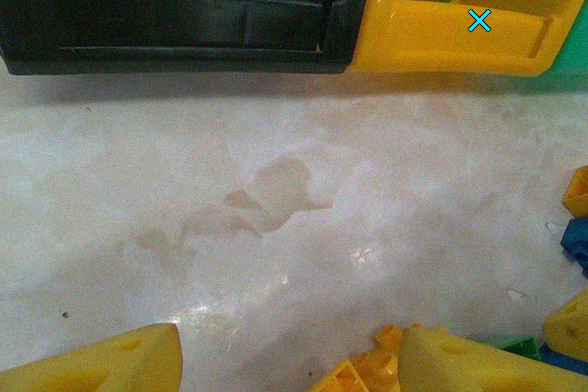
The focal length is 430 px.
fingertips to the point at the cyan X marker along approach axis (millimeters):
134
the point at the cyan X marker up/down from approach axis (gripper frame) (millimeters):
up: 58
